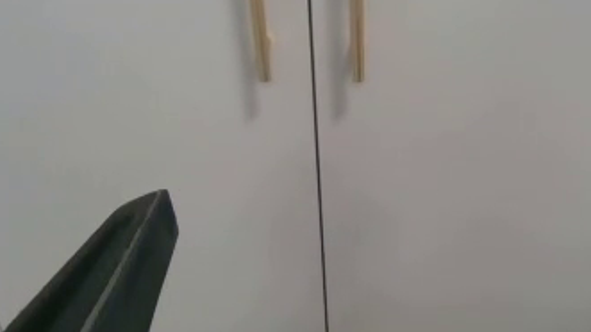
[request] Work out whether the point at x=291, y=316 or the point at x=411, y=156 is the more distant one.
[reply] the point at x=291, y=316
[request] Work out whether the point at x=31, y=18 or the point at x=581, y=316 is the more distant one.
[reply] the point at x=581, y=316
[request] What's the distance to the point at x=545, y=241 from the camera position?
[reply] 59.8 centimetres
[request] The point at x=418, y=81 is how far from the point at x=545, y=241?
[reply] 23.2 centimetres
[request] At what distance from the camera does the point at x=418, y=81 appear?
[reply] 52.9 centimetres
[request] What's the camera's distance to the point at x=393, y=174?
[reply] 57.5 centimetres
